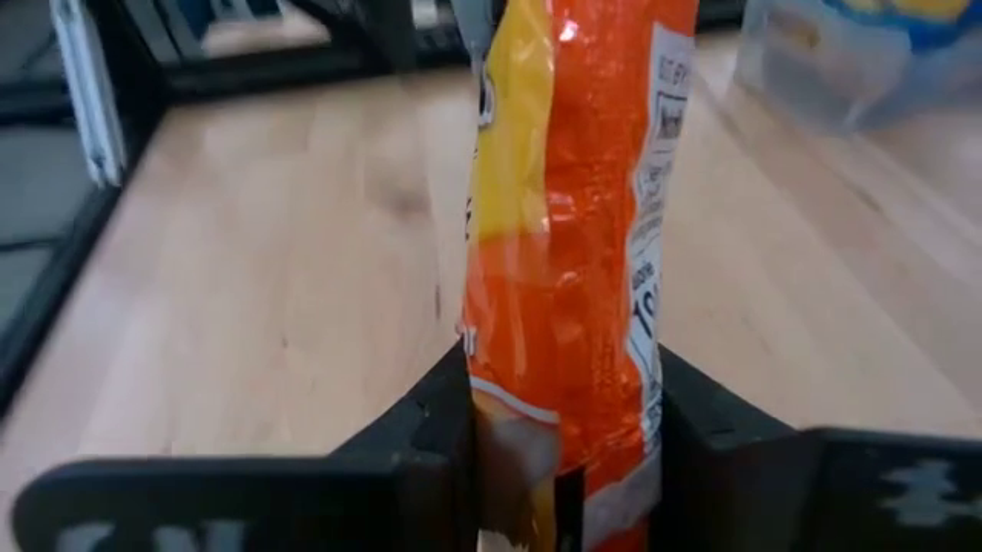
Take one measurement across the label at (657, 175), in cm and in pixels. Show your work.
True size ≈ 4.6 cm
Opposite edges: (639, 373), (671, 31)
Size in pixels = sqrt((671 - 639)^2 + (373 - 31)^2) = 343 px
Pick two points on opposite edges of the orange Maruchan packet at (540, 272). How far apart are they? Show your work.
True size ≈ 2.7 cm
Opposite edges: (469, 269), (659, 279)
Size in pixels = sqrt((659 - 469)^2 + (279 - 269)^2) = 190 px
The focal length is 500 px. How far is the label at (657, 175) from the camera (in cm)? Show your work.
Depth = focal length * true size / size in pixels = 500 * 4.6 / 343 = 6.7 cm
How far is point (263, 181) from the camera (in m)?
0.376
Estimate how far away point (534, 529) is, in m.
0.068
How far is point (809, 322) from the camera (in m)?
0.263
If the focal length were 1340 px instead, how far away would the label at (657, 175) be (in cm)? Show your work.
Depth = focal length * true size / size in pixels = 1340 * 4.6 / 343 = 18.0 cm
